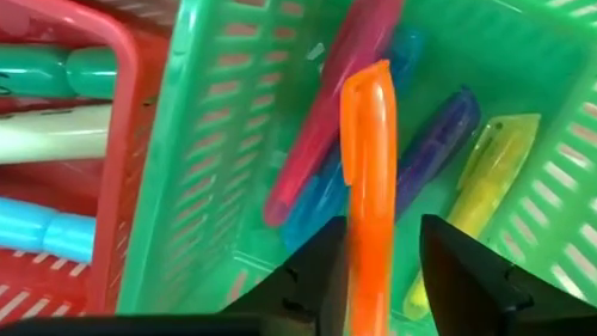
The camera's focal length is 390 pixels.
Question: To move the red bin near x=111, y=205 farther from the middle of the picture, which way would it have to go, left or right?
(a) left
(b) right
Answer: a

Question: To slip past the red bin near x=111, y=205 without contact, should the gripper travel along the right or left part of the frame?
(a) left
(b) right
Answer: b

